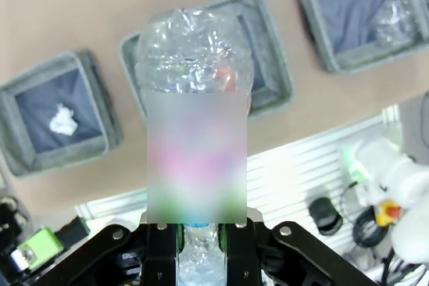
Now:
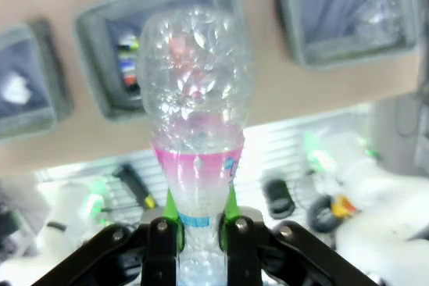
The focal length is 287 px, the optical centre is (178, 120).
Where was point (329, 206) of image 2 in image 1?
[373, 218]
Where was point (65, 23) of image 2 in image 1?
[108, 54]
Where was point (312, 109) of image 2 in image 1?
[348, 116]
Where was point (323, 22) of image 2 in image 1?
[347, 31]
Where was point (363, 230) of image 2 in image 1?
[415, 221]
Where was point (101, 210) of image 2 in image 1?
hidden
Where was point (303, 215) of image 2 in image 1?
[351, 230]
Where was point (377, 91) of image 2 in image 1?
[405, 90]
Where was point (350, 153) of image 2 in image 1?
[389, 157]
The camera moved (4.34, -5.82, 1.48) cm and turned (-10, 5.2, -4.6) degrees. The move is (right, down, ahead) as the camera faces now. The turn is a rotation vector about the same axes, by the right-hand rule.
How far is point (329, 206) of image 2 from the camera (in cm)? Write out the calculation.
In image 1: (373, 218)
Lens distortion: too large to triangulate
Depth ~ 82.6 cm
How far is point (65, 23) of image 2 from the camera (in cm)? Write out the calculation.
In image 1: (108, 54)
Lens distortion: too large to triangulate
Depth ~ 53.1 cm
